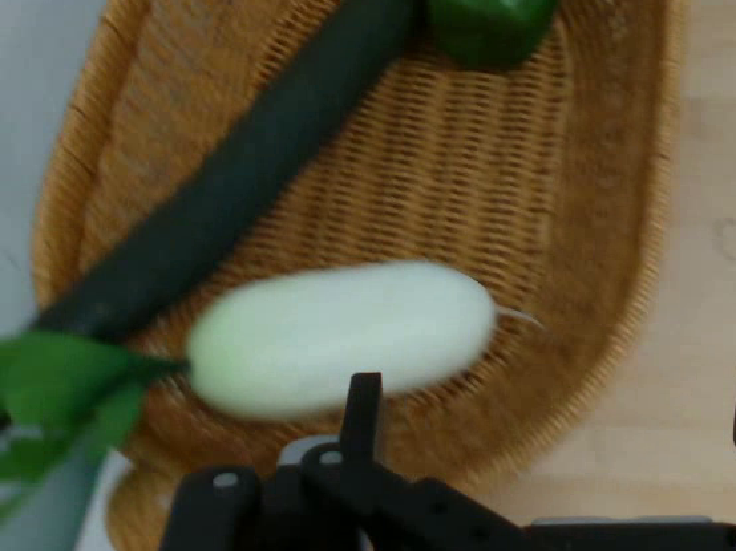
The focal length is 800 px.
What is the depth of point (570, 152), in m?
0.407
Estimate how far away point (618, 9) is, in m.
0.417
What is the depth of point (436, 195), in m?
0.409
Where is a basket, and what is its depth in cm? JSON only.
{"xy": [585, 223], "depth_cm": 38.8}
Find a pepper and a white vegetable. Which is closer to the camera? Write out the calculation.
Pepper: at (490, 13), depth ≈ 38.3 cm
White vegetable: at (339, 335), depth ≈ 32.5 cm
Compare the depths: 32.5 < 38.3
Closer to the camera: white vegetable
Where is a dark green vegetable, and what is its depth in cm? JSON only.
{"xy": [241, 183], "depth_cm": 36.1}
